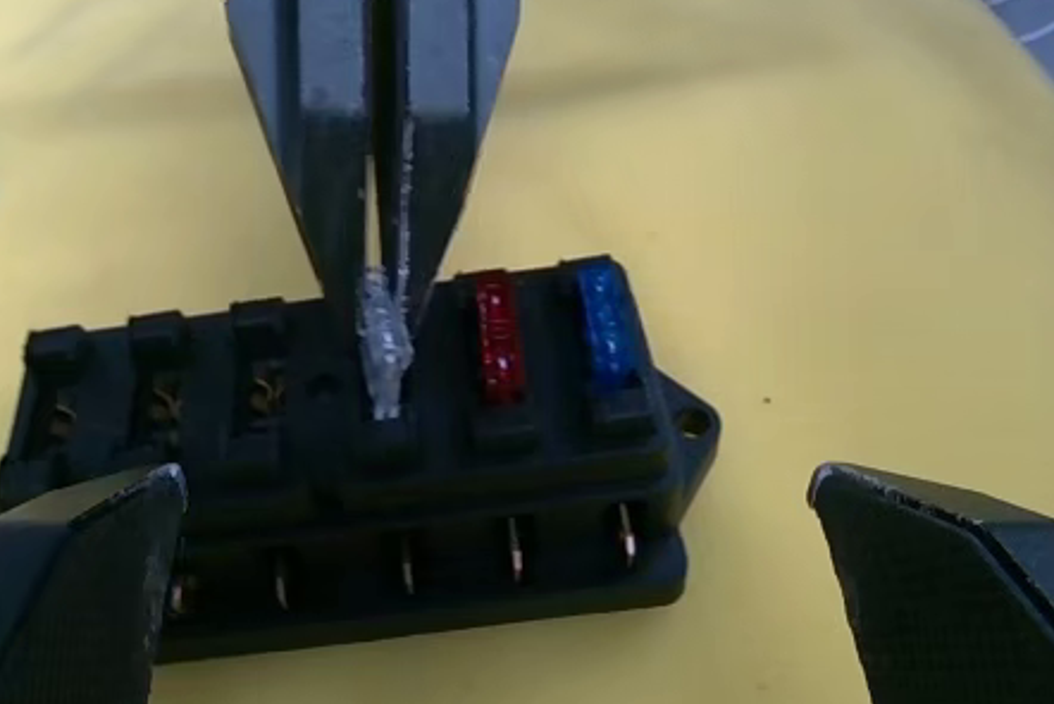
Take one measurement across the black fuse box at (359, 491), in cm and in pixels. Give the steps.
Real size ≈ 4.2 cm
Edge pixels: (342, 346), (377, 638)
Apparent size = √((377 − 342)² + (638 − 346)²) = 294 px
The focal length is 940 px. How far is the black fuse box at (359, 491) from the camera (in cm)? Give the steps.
Distance from the camera = focal length × real size ÷ apparent size = 940 × 4.2 ÷ 294 = 13.4 cm
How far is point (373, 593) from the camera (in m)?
0.13
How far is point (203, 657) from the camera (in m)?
0.13
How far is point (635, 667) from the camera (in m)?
0.13
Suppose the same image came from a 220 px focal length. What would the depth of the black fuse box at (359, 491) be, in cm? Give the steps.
Distance from the camera = focal length × real size ÷ apparent size = 220 × 4.2 ÷ 294 = 3.1 cm
